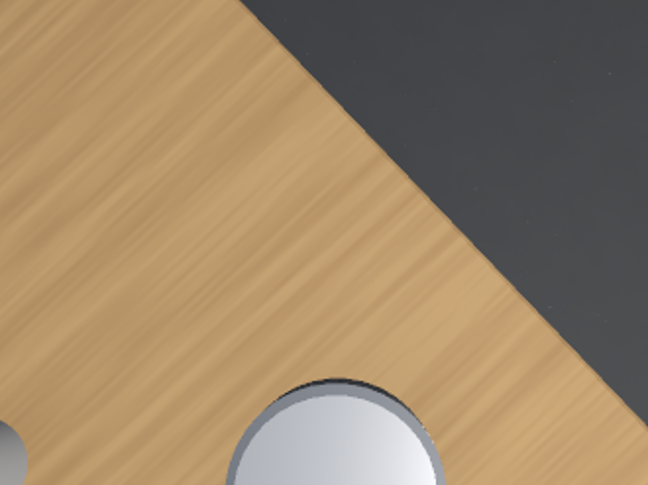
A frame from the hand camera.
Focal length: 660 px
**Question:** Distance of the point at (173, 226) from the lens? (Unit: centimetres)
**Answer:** 29.3 cm

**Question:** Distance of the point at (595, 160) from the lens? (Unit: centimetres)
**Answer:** 97.3 cm

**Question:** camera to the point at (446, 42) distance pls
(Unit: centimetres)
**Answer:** 100.6 cm

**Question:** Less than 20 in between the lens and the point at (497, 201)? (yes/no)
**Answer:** no

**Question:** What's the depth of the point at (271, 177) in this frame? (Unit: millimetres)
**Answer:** 294 mm

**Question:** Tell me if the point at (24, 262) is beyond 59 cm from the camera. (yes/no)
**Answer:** no

